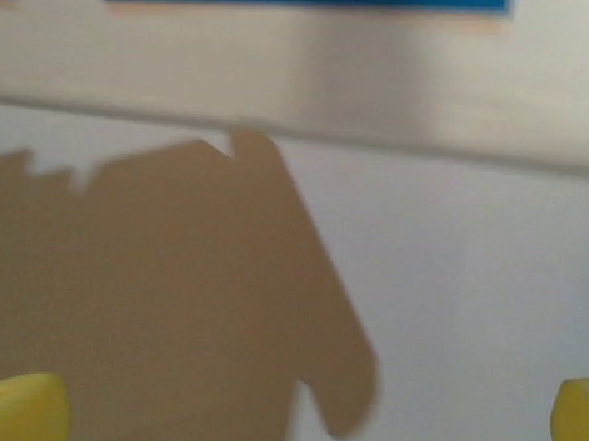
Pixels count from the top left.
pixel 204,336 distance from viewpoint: 350mm
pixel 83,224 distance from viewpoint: 457mm
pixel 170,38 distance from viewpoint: 529mm
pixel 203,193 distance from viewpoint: 473mm
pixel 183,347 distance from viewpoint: 345mm
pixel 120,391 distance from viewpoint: 325mm
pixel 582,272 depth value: 355mm
